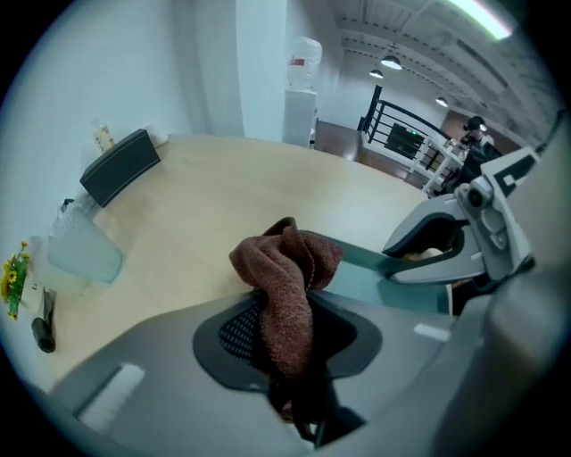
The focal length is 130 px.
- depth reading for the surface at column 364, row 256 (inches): 5
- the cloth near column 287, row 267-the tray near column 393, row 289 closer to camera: cloth
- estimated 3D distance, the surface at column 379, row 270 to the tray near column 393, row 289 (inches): 1
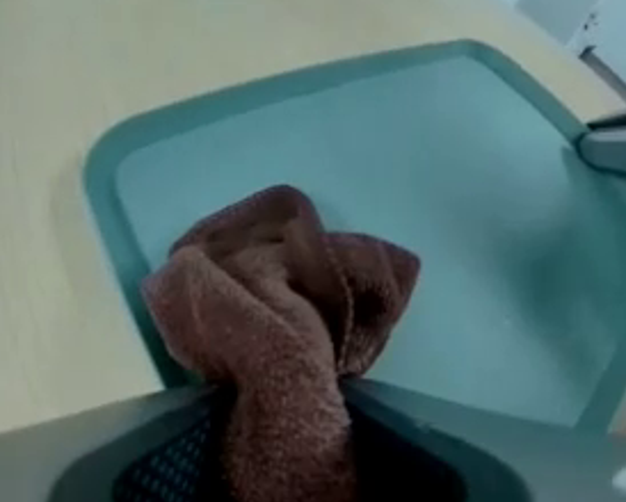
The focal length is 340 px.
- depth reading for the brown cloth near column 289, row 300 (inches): 4
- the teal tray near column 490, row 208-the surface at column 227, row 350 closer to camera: surface at column 227, row 350
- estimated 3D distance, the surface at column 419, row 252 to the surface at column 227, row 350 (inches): 4
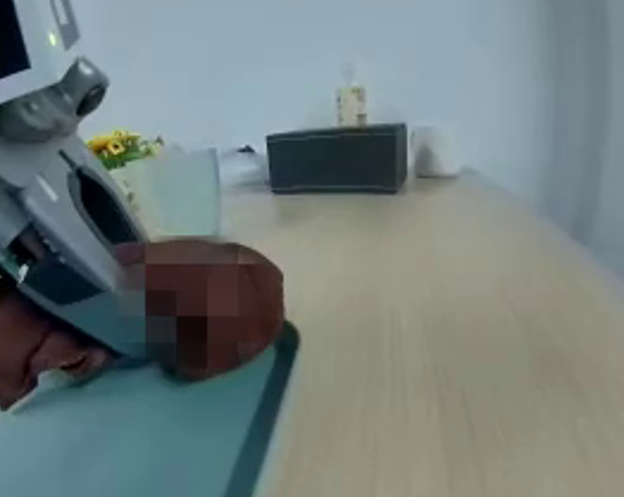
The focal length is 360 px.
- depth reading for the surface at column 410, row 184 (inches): 25
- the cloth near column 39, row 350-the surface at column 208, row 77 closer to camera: cloth near column 39, row 350
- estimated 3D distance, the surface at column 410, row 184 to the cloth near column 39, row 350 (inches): 24
